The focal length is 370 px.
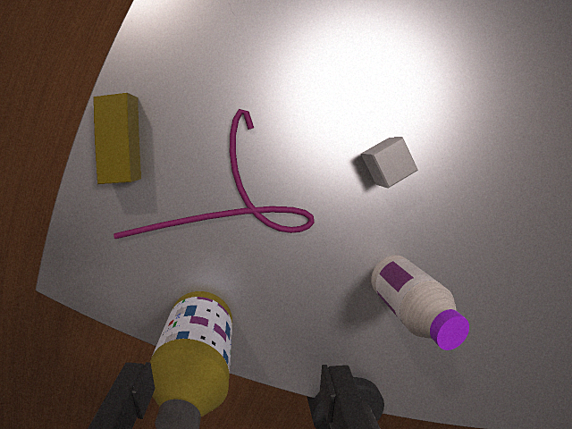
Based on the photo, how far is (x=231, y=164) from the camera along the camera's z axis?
1.113ft

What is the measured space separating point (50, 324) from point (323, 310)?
1407 millimetres

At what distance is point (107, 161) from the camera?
0.295 metres

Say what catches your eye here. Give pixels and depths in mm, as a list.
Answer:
- bottle [192, 360]: 244 mm
- cube [390, 162]: 323 mm
- block [117, 138]: 292 mm

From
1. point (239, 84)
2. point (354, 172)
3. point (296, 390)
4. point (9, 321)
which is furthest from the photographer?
point (9, 321)

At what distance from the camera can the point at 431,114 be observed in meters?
0.356

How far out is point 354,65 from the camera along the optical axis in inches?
13.32

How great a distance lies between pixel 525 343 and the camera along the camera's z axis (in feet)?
1.418

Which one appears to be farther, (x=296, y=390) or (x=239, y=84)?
(x=296, y=390)

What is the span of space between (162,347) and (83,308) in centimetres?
15.8

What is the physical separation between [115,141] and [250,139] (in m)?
0.126

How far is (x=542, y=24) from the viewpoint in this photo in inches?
13.80

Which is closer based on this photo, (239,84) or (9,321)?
(239,84)

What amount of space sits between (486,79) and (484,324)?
0.302m

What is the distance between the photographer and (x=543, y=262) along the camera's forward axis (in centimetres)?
40.9

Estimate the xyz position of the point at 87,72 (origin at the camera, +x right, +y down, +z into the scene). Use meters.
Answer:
(-0.714, -0.517, 1.115)

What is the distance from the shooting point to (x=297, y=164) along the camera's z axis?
0.350m

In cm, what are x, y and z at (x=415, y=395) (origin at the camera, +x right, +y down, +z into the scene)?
(17.3, 23.7, 42.1)
